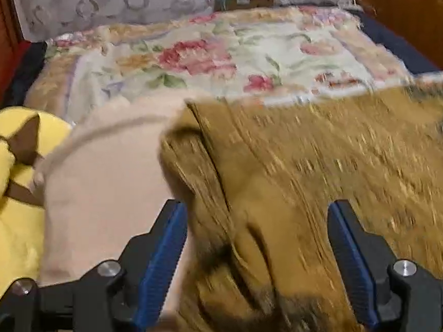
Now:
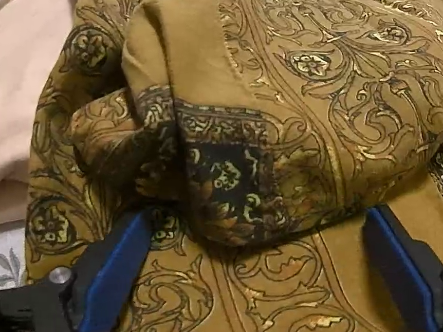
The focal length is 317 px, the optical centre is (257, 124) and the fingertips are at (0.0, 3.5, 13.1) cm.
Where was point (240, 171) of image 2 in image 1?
[309, 327]
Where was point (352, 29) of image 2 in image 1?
[376, 215]
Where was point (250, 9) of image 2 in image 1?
[310, 211]
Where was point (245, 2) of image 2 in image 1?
[307, 205]
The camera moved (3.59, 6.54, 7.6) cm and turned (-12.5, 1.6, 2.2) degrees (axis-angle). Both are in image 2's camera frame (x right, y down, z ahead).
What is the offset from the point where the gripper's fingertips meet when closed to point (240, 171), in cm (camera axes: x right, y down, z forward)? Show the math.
Same point in image 1: (309, 327)
Lens distortion: too large to triangulate
Depth: about 9.8 cm
Right of the camera = (x - centre x) * depth / focal length = (240 - 257) * 9.8 / 317 = -0.5 cm
Down from the camera = (y - centre y) * depth / focal length = (171 - 124) * 9.8 / 317 = 1.5 cm
Offset = (right, down, depth) - fingertips = (-0.5, 1.5, 9.8) - (0.0, 3.5, 13.1) = (-0.5, -2.0, -3.3) cm
Between the fingers? no
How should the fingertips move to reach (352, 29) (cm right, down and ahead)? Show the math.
Same point in image 1: (376, 215)
Lens distortion: too large to triangulate
Depth: about 14.8 cm
Right of the camera: about 4.7 cm
Down from the camera: about -4.8 cm
Offset = (right, down, depth) - fingertips = (4.7, -4.8, 14.8) - (0.0, 3.5, 13.1) = (4.7, -8.3, 1.7) cm
Between the fingers? no
